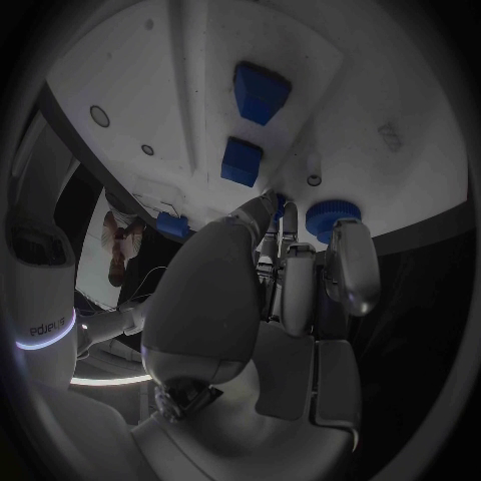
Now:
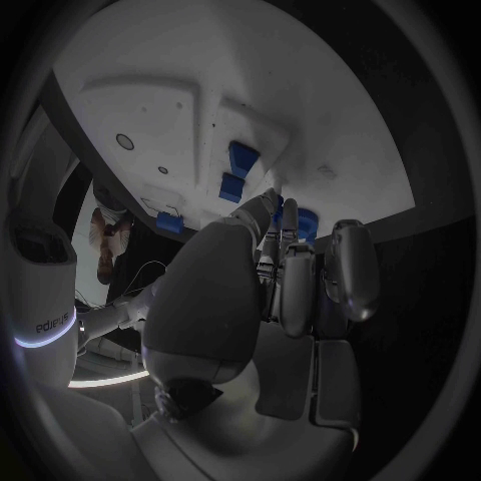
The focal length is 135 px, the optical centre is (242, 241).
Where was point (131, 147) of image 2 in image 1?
[107, 123]
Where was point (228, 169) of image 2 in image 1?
[236, 129]
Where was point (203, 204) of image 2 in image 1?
[207, 200]
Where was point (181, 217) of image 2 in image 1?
[184, 218]
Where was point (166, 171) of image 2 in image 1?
[152, 151]
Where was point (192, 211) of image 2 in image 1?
[196, 210]
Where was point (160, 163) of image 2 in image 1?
[143, 141]
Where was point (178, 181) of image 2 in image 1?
[169, 165]
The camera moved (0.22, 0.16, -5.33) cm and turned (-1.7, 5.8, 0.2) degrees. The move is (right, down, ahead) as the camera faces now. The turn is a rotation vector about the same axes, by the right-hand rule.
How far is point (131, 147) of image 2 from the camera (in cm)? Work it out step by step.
Same point in image 1: (107, 123)
Lens distortion: too large to triangulate
Depth ≈ 9.8 cm
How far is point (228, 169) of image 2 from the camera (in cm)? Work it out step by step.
Same point in image 1: (236, 129)
Lens distortion: too large to triangulate
Depth ≈ 11.6 cm
